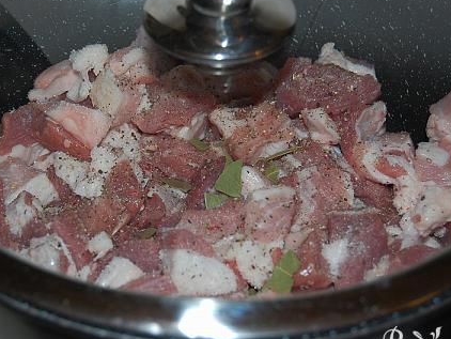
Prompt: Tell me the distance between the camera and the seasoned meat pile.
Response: 0.490 meters

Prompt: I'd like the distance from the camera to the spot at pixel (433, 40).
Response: 0.510 meters

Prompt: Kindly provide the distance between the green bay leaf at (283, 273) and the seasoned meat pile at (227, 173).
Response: 0.061 meters

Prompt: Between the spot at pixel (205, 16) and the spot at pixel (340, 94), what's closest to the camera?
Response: The spot at pixel (205, 16)

